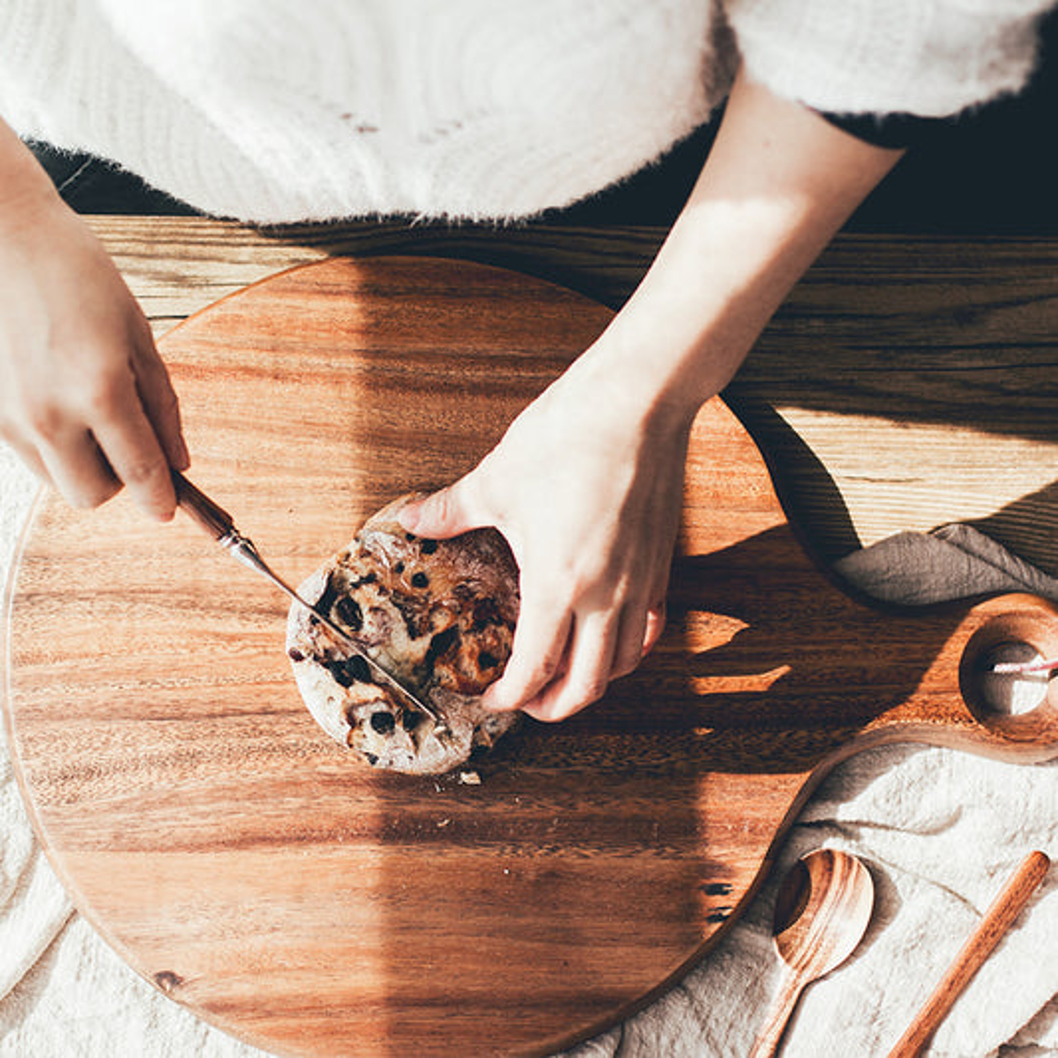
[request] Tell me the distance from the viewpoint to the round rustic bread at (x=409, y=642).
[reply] 56.8 centimeters
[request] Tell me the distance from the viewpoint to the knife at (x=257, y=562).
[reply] 51.2 centimeters
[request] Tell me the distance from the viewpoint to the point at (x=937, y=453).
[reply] 67.4 centimeters
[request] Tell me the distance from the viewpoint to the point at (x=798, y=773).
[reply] 60.2 centimeters
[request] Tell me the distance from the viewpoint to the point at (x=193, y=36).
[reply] 45.1 centimeters
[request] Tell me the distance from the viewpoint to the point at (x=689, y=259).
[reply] 45.6 centimeters
